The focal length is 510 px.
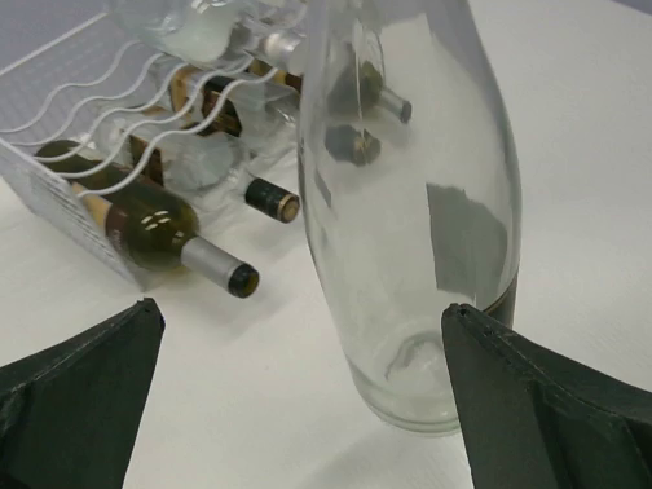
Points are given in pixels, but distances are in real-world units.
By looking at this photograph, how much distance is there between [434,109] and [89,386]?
114mm

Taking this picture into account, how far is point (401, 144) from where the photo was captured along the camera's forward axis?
5.75 inches

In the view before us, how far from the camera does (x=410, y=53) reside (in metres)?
0.14

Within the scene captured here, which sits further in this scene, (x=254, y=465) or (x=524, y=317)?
(x=524, y=317)

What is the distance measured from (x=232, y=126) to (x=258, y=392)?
0.28 meters

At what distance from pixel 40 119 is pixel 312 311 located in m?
0.36

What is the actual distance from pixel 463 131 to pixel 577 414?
101 millimetres

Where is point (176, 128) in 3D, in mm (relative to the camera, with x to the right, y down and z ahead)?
(-151, -117, 512)

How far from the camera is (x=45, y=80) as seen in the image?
1.732 ft

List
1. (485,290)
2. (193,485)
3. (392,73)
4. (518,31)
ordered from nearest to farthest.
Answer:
(392,73), (485,290), (193,485), (518,31)

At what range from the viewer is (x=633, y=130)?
1.776ft

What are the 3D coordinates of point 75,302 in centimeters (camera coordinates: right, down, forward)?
(-24.3, 5.6, 48.7)

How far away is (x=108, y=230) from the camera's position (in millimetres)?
450

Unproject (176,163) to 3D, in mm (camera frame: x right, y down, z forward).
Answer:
(-148, -80, 502)

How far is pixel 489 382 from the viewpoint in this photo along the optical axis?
110 millimetres

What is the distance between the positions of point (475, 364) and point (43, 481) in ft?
0.30

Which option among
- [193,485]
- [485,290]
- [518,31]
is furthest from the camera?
[518,31]

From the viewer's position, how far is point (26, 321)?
480 mm

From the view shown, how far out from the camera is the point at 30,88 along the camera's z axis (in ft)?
1.70

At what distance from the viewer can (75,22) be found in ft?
1.93

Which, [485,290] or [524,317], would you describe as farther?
[524,317]

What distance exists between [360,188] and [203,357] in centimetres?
32.2

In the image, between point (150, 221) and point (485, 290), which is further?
point (150, 221)
